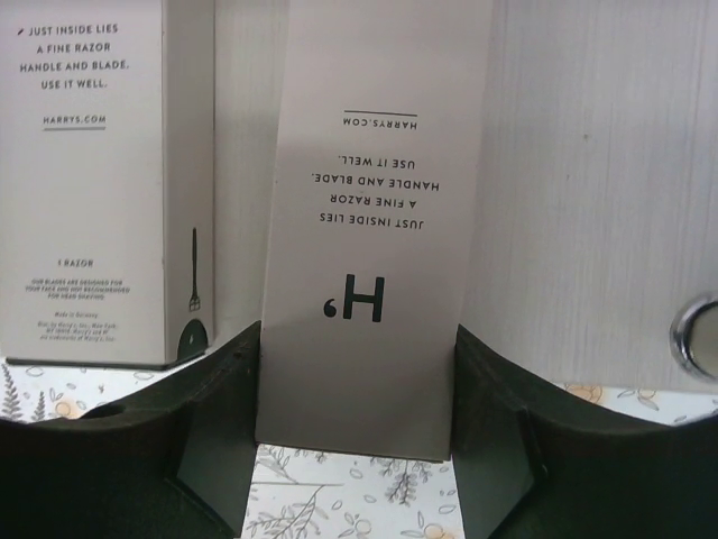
nearest to cam (the spot at pixel [528, 194]|the spot at pixel [270, 240]): the spot at pixel [270, 240]
distance the silver shelf leg near [698, 337] to the spot at pixel [489, 179]: 8.5 centimeters
range the spot at pixel [184, 314] to the spot at pixel [220, 330]: 2.5 centimeters
